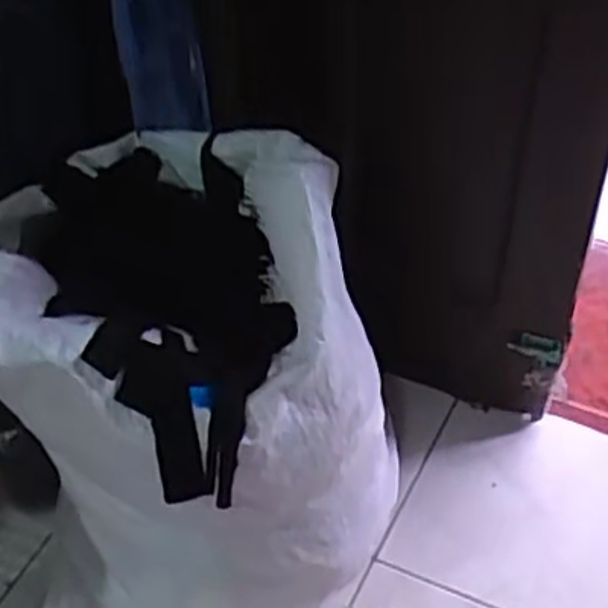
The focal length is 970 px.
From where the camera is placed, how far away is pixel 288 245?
38.15 inches

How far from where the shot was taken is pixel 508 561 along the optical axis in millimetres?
1200

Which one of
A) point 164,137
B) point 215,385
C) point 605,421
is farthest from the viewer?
point 605,421

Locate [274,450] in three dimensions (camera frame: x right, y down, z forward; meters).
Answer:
(-0.029, 0.142, 0.929)

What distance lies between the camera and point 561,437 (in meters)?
1.34

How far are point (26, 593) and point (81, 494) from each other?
0.832ft

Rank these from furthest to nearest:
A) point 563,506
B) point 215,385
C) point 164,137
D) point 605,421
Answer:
1. point 605,421
2. point 563,506
3. point 164,137
4. point 215,385

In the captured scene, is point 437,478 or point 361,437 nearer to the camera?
point 361,437

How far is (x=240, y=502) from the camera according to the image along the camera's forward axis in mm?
959

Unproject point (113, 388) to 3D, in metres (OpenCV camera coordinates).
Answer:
(-0.180, 0.080, 0.916)

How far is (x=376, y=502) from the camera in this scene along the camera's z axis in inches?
43.33

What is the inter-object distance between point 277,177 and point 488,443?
0.57 m

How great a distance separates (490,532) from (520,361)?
0.23 m

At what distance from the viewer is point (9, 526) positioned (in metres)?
1.28

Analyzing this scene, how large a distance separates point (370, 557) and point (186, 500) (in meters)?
0.31

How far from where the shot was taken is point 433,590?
1172 millimetres

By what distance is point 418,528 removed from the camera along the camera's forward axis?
122.6 cm

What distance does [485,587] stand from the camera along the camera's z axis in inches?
46.31

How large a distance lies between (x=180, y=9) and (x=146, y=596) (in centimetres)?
65.5

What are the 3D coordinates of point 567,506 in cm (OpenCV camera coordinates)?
(35.0, 26.9, 125.7)

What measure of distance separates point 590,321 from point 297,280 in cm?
81.1

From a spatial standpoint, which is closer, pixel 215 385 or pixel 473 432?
pixel 215 385

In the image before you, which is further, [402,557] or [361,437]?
[402,557]
